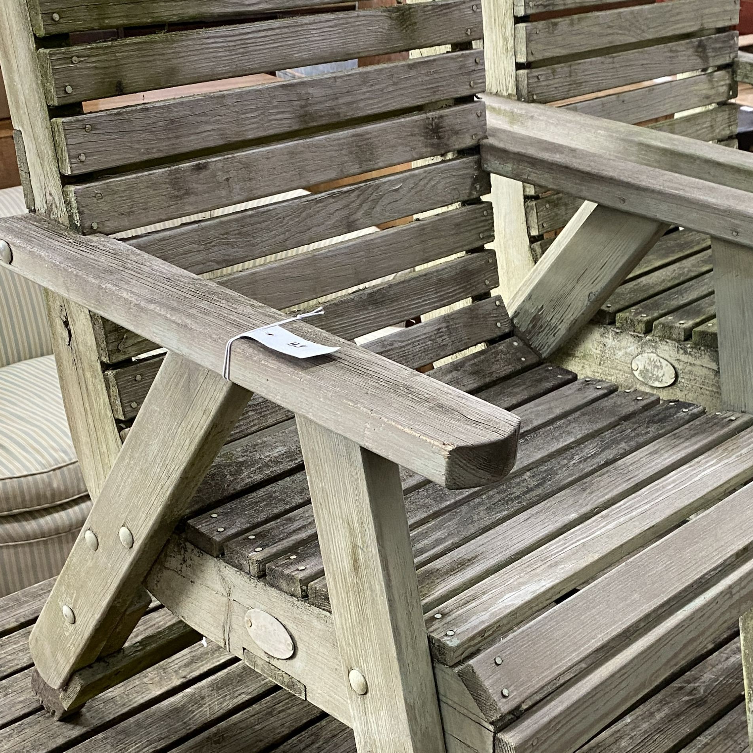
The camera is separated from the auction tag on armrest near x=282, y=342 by 1.3 m.
